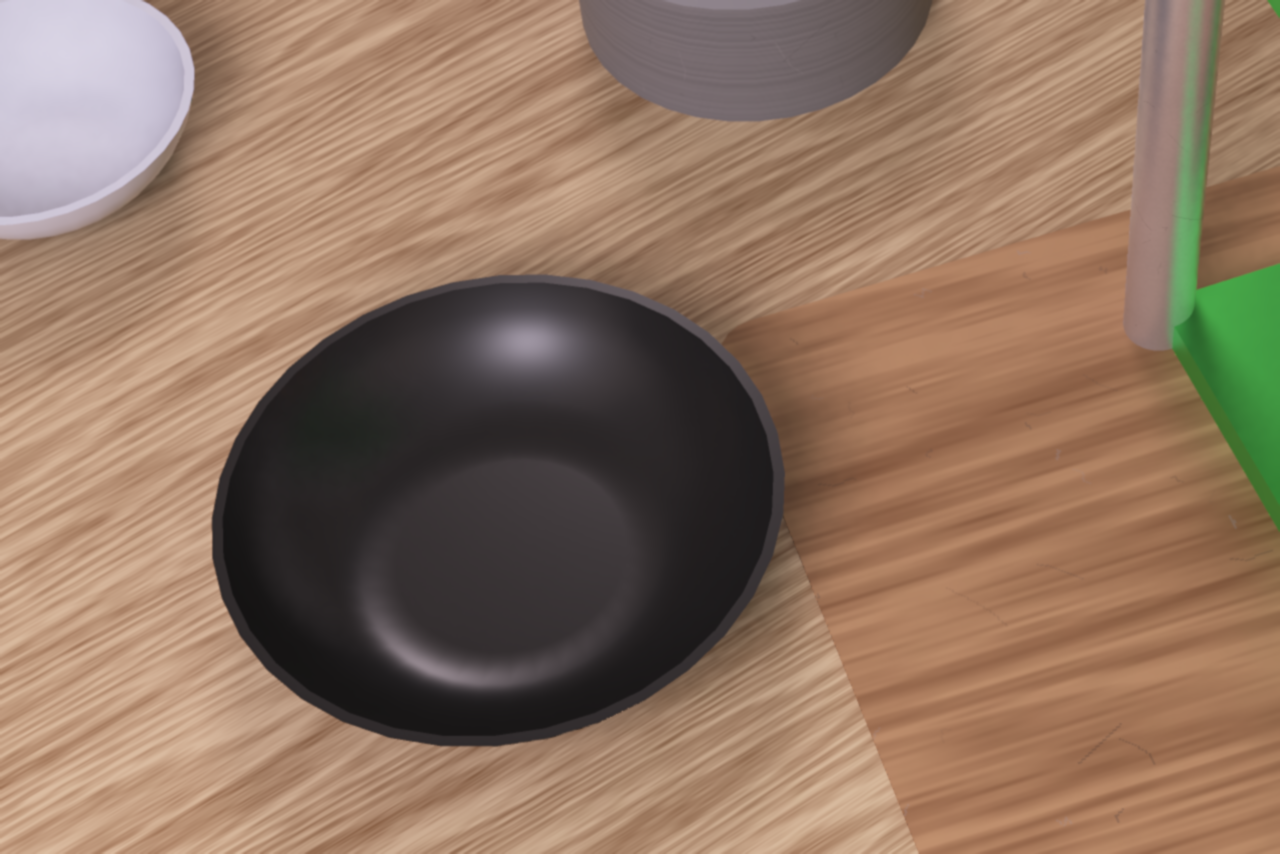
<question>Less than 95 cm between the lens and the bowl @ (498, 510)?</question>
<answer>Yep.</answer>
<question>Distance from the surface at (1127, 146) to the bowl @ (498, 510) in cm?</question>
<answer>~22.5 cm</answer>
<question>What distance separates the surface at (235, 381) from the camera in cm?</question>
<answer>It's 78.6 cm away.</answer>
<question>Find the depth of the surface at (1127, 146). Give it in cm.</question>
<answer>The surface at (1127, 146) sits about 80.6 cm away.</answer>
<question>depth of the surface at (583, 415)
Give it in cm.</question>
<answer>Roughly 75.6 cm from the viewpoint.</answer>
